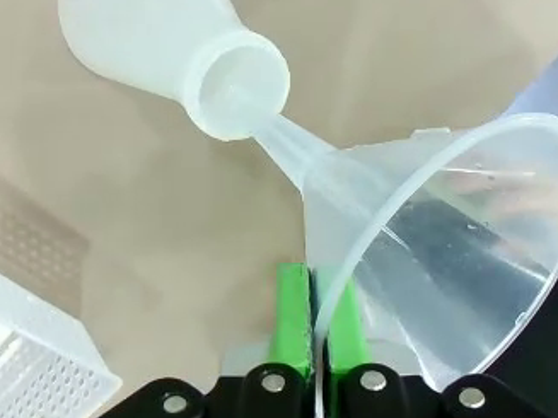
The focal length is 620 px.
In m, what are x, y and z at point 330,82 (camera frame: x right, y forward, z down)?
(0.041, 0.488, -0.101)

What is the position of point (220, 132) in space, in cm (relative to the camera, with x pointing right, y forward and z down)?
(-2.5, 26.2, -3.3)

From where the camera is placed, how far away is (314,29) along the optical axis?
0.454 metres

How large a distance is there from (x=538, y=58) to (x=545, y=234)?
50.2 centimetres

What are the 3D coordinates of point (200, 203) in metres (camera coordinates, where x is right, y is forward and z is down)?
(-0.062, 0.489, -0.004)

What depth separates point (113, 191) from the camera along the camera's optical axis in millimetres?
445

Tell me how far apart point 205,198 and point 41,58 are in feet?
0.577

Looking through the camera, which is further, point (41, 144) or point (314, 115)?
point (314, 115)

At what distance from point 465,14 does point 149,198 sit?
320mm

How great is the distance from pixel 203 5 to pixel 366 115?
273 mm

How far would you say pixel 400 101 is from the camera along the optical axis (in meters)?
0.535

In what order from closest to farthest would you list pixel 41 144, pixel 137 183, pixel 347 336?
1. pixel 347 336
2. pixel 41 144
3. pixel 137 183

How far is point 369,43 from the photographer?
48.5cm

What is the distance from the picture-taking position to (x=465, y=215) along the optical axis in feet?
0.589

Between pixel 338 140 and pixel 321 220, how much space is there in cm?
37.6

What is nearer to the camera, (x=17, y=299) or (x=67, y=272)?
(x=17, y=299)

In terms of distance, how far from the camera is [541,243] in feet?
0.558

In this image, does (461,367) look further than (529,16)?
No

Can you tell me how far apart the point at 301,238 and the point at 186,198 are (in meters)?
0.129

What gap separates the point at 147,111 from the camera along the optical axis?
42.4 cm

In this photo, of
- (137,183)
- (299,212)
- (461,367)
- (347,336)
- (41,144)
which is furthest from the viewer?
(299,212)

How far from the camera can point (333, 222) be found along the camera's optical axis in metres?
0.146

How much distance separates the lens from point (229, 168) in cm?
48.5
